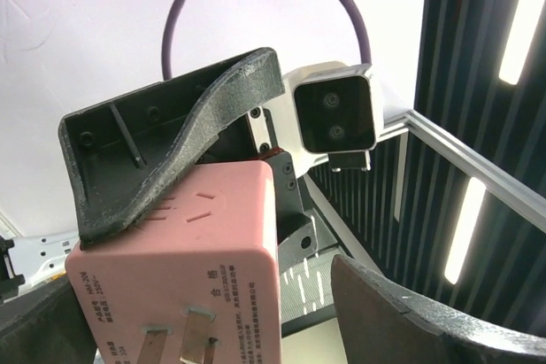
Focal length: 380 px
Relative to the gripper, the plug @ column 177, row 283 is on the left.
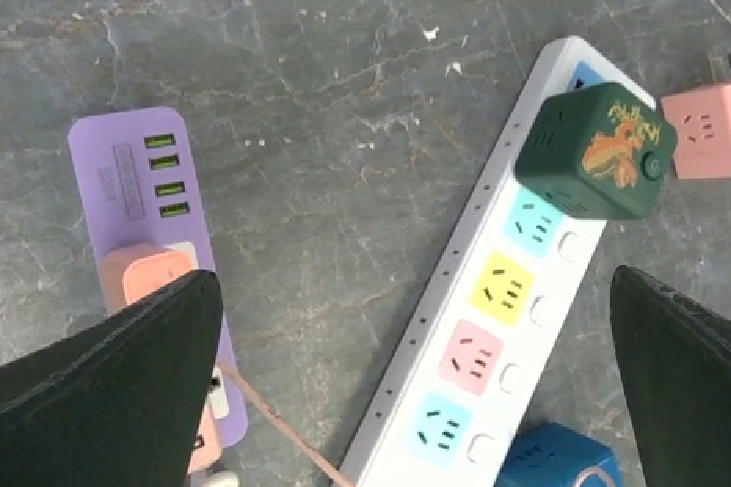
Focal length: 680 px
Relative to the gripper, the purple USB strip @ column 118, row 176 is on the left.
